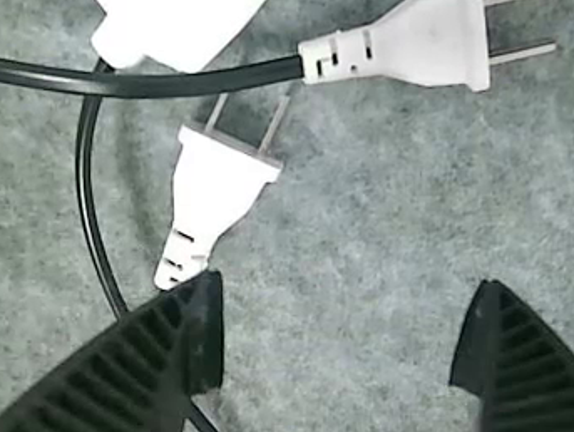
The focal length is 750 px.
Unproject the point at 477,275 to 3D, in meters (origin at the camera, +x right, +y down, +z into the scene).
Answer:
(0.046, 0.014, 0.184)

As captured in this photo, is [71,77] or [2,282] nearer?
[71,77]

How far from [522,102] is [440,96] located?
1.8 centimetres

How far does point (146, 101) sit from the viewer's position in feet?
0.575

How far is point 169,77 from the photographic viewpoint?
0.155m

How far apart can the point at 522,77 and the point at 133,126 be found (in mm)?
90

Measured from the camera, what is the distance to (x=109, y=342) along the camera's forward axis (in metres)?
0.107

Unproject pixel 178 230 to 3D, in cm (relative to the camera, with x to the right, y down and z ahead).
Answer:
(-2.5, 0.3, 17.5)

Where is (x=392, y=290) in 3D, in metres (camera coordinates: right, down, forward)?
(0.026, 0.018, 0.186)

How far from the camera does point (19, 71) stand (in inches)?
5.97

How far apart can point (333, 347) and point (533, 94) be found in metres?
0.078

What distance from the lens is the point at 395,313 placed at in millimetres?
188

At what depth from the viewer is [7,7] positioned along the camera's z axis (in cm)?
17.0

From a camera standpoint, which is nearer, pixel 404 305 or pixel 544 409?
pixel 544 409

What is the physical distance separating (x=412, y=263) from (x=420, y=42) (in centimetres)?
5.6

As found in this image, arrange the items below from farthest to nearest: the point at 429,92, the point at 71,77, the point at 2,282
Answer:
the point at 2,282 > the point at 429,92 > the point at 71,77

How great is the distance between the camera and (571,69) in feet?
0.547

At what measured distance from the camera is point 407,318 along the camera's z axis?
18.9 cm

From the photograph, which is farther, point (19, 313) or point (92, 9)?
point (19, 313)

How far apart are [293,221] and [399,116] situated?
0.036m

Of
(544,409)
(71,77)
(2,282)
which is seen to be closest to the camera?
(544,409)

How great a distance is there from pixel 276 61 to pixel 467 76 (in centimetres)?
4.0

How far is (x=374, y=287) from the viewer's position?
18.7cm
